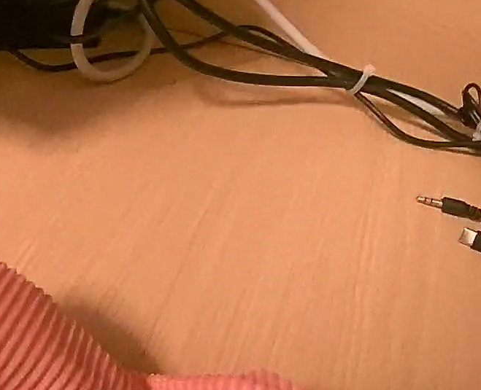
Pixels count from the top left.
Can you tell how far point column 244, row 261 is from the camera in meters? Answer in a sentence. Point column 244, row 261 sits about 0.237 metres away.
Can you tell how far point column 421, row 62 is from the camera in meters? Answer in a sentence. Point column 421, row 62 sits about 0.338 metres away.
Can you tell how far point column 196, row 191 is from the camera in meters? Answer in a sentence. Point column 196, row 191 sits about 0.267 metres away.
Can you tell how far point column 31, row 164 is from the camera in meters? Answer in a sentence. Point column 31, row 164 sits about 0.270 metres away.
